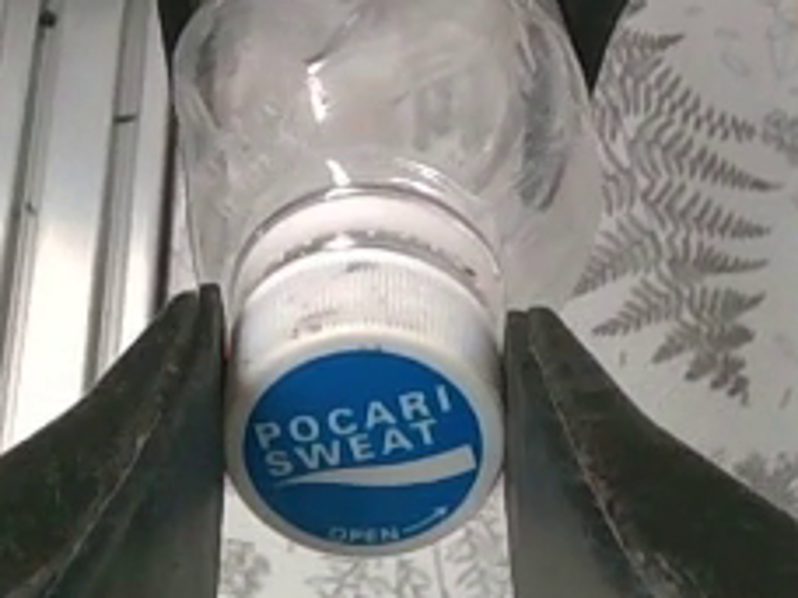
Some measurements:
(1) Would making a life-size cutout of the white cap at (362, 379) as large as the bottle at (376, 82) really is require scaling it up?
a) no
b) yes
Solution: b)
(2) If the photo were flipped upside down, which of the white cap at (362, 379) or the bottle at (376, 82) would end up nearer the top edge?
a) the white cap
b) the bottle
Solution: a)
